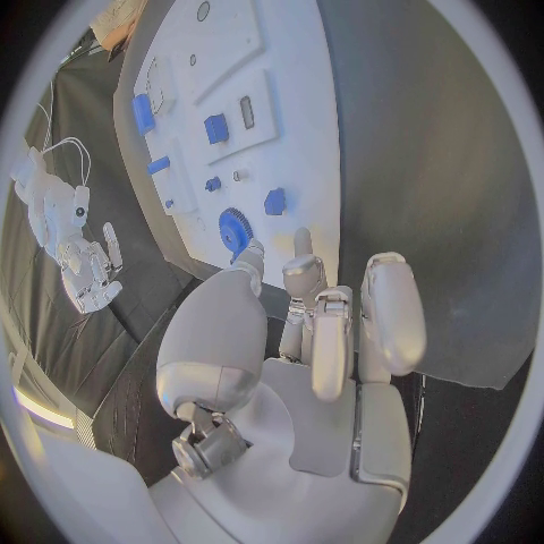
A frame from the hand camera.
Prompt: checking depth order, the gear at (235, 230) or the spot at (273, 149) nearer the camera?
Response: It's the spot at (273, 149).

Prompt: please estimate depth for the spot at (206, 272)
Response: It's about 392 millimeters away.

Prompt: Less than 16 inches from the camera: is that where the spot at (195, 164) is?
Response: yes

